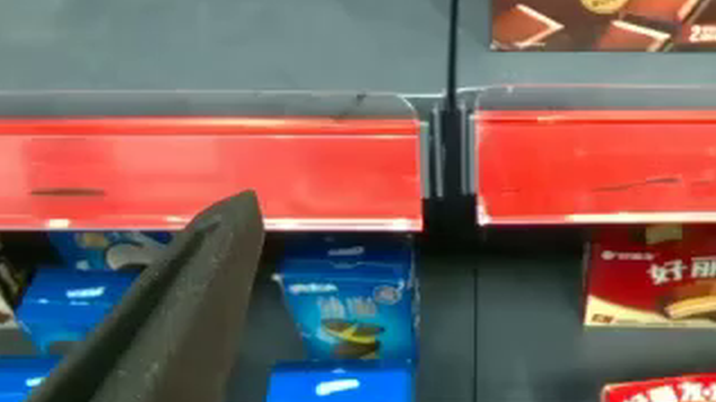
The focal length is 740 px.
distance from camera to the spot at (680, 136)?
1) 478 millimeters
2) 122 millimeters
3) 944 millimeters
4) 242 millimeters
4)
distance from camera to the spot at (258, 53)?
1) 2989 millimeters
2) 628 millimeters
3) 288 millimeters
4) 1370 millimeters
3)
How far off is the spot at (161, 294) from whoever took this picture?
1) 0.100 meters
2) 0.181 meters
1)
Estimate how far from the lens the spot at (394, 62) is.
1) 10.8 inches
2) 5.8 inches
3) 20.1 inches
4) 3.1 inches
1)
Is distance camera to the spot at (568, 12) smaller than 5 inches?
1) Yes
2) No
2)
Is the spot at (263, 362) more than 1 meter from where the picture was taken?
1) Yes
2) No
2)
